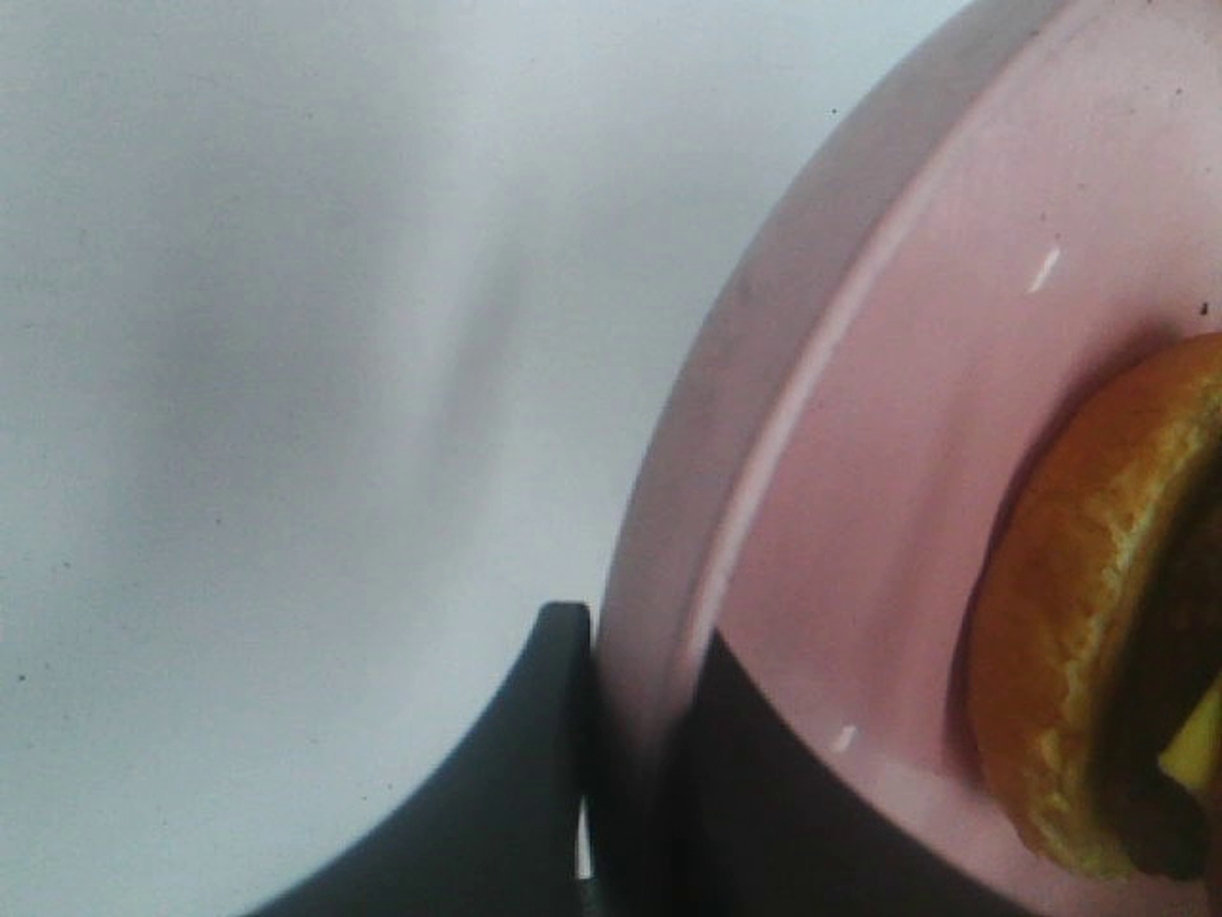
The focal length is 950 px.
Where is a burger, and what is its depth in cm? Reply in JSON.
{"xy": [1098, 652], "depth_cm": 13.4}
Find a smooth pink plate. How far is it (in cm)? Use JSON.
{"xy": [841, 480], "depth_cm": 12.9}
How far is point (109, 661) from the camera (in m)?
0.191
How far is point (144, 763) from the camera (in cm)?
19.6
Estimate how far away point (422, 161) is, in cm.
23.3
